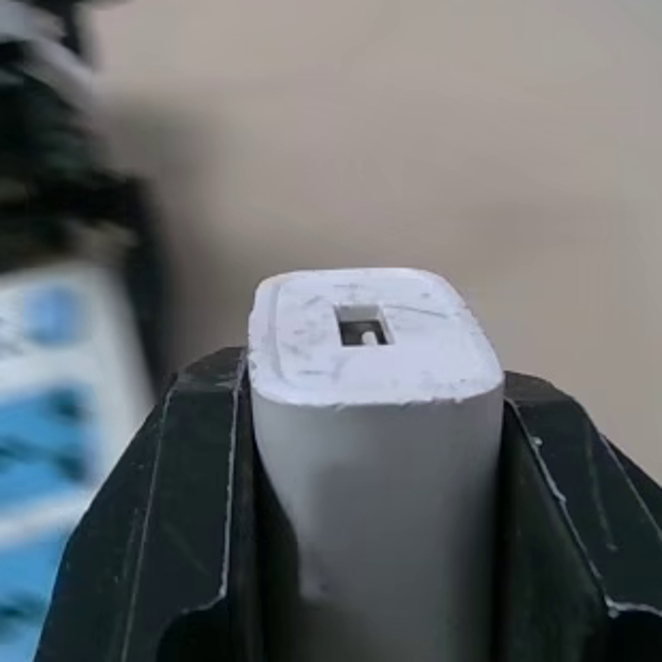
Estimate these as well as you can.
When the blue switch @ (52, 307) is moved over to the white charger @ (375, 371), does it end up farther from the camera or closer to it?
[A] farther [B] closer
B
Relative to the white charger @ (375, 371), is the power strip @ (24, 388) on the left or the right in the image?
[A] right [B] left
B
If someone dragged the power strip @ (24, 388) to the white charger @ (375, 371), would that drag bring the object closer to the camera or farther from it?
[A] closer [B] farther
A
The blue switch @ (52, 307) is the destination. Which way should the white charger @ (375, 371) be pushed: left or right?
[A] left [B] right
A
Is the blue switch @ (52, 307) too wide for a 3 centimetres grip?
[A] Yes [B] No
B
